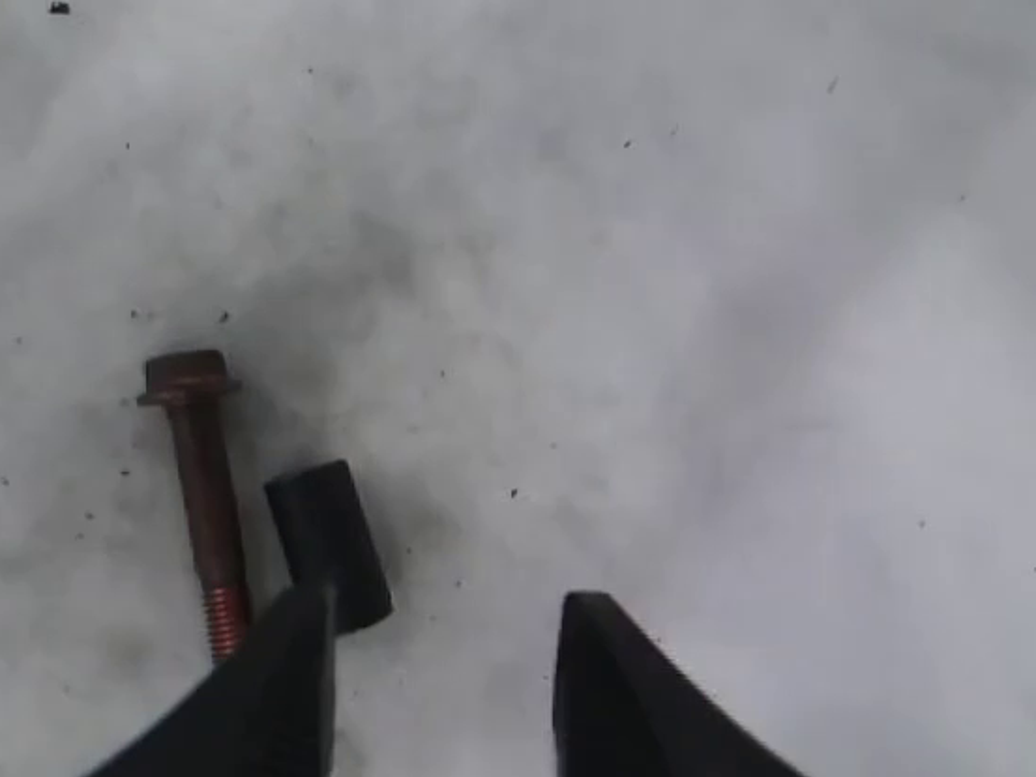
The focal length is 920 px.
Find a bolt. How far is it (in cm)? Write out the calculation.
Position in the image: (184, 382)
Edges: (175, 354), (249, 607)
Size in the image = √((249 - 175)² + (607 - 354)²) = 264 px
True size ≈ 5.3 cm
Distance from the camera = focal length · true size / size in the image = 920 · 5.3 / 264 = 18.5 cm
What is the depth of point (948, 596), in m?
0.240
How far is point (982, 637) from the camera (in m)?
0.241
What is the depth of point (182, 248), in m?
0.197
